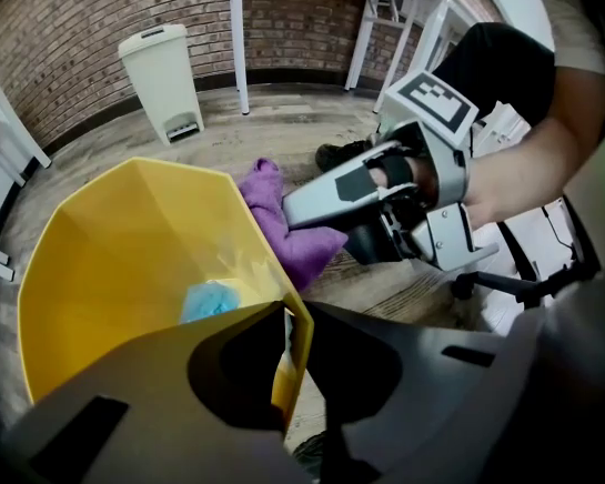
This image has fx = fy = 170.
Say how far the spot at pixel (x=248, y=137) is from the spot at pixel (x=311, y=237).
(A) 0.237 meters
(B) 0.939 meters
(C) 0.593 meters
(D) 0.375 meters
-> C
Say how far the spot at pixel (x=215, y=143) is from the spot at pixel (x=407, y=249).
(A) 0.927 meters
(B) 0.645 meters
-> B
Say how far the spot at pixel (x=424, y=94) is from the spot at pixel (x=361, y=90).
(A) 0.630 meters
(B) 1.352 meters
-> B
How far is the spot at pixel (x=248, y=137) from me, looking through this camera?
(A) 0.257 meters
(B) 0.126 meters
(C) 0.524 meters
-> C
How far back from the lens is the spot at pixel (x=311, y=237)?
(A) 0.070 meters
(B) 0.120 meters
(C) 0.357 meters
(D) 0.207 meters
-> B
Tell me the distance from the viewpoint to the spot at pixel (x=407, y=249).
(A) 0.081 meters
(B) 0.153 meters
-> B
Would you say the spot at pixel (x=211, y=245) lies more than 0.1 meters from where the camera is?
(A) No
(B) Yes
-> B
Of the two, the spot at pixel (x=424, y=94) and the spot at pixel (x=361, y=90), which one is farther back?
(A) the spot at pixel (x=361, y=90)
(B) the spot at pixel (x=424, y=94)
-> A
